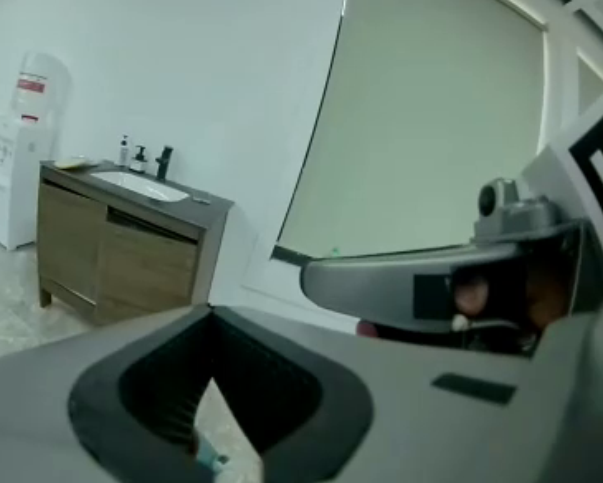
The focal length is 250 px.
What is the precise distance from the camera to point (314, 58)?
1048mm

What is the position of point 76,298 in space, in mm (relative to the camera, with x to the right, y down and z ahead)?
(-960, 323, 834)

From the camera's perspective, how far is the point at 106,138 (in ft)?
3.399

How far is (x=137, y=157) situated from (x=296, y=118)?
2.822 ft

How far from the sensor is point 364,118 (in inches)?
52.03

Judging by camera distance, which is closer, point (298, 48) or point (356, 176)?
point (298, 48)

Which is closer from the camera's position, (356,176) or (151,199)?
(151,199)

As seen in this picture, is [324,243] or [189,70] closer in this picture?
[189,70]

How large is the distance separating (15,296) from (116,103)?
125.5 cm

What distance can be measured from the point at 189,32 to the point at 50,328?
5.591ft

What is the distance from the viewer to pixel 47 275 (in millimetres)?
785

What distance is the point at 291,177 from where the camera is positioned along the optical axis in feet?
4.005

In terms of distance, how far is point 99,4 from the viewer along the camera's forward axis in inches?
28.89

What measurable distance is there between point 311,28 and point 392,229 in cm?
116.9

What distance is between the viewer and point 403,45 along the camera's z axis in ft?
3.961

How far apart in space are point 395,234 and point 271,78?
1105 mm

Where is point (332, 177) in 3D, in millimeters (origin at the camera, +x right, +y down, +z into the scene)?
(183, -345, 1408)

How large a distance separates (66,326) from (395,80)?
2.174 m

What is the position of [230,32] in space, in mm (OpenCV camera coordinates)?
(-283, -1046, 946)

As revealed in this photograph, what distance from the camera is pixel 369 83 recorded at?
1.263 meters

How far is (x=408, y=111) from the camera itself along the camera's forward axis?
133.2cm
